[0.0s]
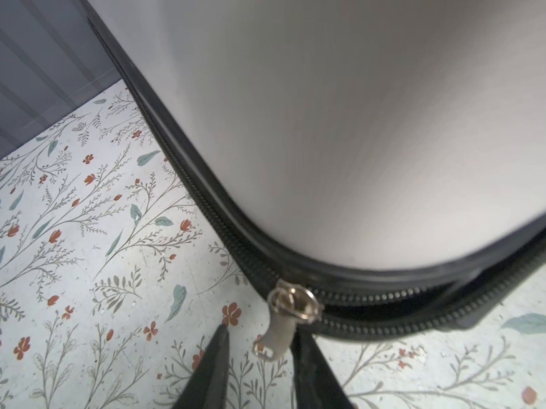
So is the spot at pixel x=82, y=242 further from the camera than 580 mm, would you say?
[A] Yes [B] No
[B]
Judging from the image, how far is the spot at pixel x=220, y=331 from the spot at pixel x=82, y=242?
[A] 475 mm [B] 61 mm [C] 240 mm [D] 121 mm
[C]
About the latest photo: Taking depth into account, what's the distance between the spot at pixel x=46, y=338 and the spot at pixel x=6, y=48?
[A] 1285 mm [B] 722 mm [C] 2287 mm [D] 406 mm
[D]
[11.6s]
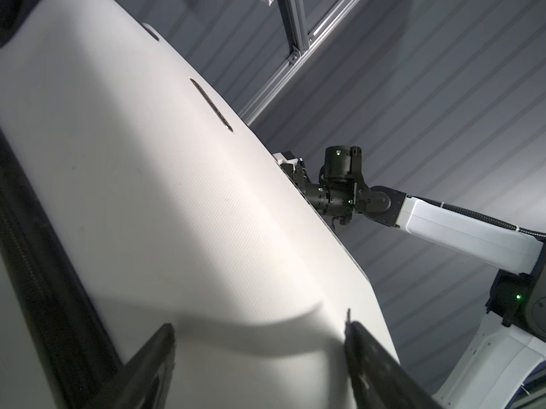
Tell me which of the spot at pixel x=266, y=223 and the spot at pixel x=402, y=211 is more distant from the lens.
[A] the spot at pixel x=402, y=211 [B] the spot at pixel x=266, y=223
[A]
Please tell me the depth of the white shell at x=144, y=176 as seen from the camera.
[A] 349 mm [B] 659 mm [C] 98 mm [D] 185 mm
[C]
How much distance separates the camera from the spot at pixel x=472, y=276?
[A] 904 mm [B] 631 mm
[B]
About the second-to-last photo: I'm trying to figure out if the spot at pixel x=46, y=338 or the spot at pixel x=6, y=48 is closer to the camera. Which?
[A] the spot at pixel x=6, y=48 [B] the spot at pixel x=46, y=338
[B]
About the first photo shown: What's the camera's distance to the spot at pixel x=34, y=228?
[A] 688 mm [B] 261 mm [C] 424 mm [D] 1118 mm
[B]
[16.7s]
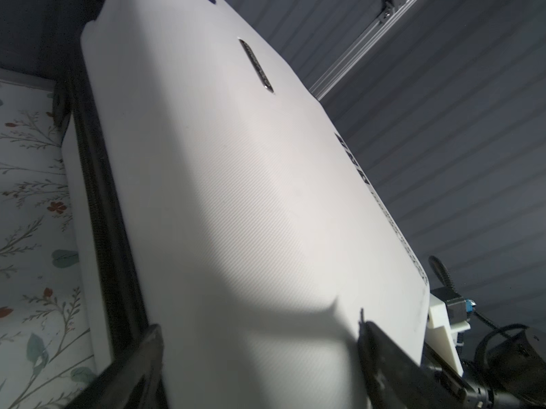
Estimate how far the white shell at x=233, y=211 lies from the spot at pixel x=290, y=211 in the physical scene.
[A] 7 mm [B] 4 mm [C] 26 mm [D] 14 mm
[C]
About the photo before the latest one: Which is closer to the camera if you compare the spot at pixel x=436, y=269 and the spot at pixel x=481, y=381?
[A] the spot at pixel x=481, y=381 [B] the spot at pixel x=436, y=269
[A]
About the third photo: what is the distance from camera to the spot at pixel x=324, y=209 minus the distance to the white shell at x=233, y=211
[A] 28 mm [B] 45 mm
[B]
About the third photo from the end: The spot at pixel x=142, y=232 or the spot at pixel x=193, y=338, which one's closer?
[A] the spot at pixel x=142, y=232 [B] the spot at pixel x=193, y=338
[B]
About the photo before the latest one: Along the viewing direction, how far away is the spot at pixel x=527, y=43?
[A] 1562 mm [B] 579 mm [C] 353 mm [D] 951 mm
[B]
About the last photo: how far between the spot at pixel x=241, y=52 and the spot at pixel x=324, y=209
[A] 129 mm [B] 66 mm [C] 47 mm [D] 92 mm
[A]
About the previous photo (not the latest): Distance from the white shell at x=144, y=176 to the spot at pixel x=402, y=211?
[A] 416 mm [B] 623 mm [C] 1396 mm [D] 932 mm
[A]
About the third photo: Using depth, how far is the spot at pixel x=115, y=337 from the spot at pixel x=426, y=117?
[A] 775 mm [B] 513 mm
[A]
